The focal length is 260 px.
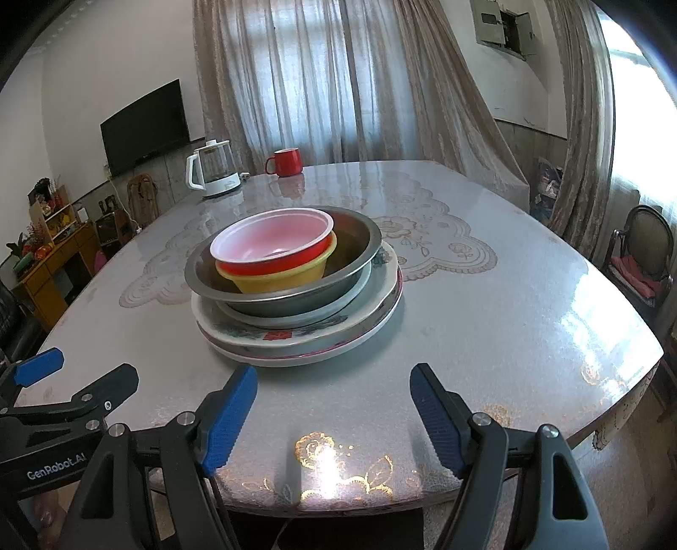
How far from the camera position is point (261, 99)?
1.418 meters

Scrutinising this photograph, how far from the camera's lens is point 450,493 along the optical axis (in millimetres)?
110

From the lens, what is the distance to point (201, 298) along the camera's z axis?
0.216 m

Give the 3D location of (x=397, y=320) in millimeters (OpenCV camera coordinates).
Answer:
(58, 23, 226)

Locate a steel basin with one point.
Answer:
(351, 258)

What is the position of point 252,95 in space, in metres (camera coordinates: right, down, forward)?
(-0.579, -1.434, 1.390)

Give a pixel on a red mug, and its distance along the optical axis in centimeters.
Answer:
(288,162), 72.7 centimeters

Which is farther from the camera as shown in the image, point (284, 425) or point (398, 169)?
point (398, 169)

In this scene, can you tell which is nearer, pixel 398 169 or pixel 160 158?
pixel 398 169

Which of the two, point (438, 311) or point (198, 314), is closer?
point (198, 314)

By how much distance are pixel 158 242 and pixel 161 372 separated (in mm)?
412

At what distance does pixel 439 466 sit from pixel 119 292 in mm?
483

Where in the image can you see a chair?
(643, 254)

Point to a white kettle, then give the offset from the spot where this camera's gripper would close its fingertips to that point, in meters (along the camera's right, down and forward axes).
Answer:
(212, 169), offset (-0.365, -0.412, 0.524)

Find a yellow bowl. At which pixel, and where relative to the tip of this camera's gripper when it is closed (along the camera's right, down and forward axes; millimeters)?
(288,279), offset (-35, -48, 66)

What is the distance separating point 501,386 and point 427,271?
6.18 inches

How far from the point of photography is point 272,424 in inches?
6.26

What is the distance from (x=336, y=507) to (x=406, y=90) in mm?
2030

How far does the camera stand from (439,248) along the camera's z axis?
319 millimetres

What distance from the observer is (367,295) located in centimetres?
19.8

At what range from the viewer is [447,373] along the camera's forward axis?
0.577ft

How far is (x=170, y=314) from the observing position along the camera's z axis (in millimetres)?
265
